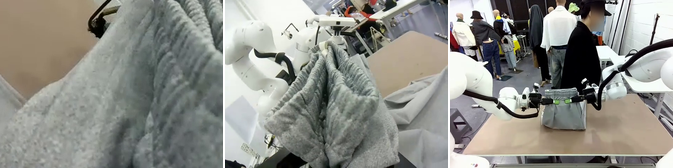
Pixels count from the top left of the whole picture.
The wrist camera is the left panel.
(1) Point column 133, row 142 and point column 23, row 77: which one is nearer to the camera? Use a full sentence.
Solution: Depth-wise, of point column 133, row 142 and point column 23, row 77, the nearer is point column 133, row 142.
(2) I'd like to know the distance between point column 109, row 166 and point column 199, row 156. Measure in cm. Round it. Use a full sentence.
Solution: The distance of point column 109, row 166 from point column 199, row 156 is about 3 centimetres.
(3) What's the spatial distance between point column 23, row 77 and point column 133, row 142 in cm? Round it. Use a full sentence.
Solution: Point column 23, row 77 and point column 133, row 142 sit about 34 centimetres from each other.
(4) Point column 60, row 141 from point column 118, row 137, distance in cm? Round it. Use a full sentence.
Solution: The distance of point column 60, row 141 from point column 118, row 137 is about 2 centimetres.
(5) is point column 199, row 156 closer than 4.8 centimetres to the camera
(Y/N)
Solution: N
(6) Camera-to-point column 118, row 137 range in cm? Round it. Use a full sentence.
Solution: Relative to the camera, point column 118, row 137 sits at a depth of 9 centimetres.
(7) Depth estimate for point column 109, row 166, please. Measure in cm. Round it. Use a full sentence.
Solution: Measured from the camera, point column 109, row 166 is 9 centimetres away.
(8) Need depth of point column 107, row 124 from the camera. Measure in cm. Round it. Use a full sentence.
Solution: The camera depth at point column 107, row 124 is 10 centimetres.
